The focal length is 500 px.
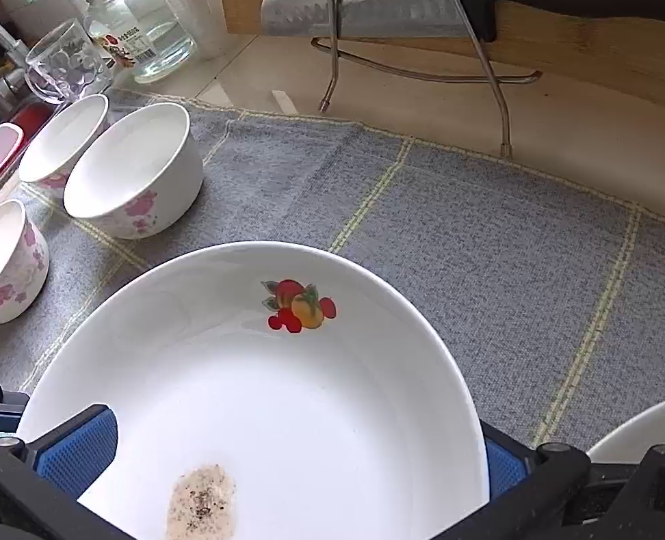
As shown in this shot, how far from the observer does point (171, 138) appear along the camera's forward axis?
0.356 m

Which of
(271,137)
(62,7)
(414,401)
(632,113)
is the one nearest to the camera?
(414,401)

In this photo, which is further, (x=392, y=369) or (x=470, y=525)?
(x=392, y=369)

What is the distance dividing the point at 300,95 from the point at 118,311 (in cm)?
27.7

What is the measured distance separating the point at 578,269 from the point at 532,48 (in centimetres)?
11.8

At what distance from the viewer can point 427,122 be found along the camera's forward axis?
32.6cm

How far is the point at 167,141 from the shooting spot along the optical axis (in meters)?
0.360

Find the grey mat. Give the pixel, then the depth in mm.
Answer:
(505, 251), 256 mm

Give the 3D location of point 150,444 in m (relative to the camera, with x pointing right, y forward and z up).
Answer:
(-0.062, 0.162, -0.061)

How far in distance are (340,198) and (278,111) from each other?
121 mm

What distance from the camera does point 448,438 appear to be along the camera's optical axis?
0.116m

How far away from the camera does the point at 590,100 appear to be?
11.51 inches

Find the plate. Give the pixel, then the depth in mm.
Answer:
(300, 415), 156 mm

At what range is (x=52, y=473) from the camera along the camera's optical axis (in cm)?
9.1

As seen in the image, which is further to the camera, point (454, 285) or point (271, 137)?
point (271, 137)

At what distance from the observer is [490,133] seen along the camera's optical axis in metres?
0.303

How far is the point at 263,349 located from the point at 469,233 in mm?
149

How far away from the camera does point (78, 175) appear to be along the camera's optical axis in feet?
1.169

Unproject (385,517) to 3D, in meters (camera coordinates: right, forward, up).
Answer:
(0.016, 0.127, -0.067)
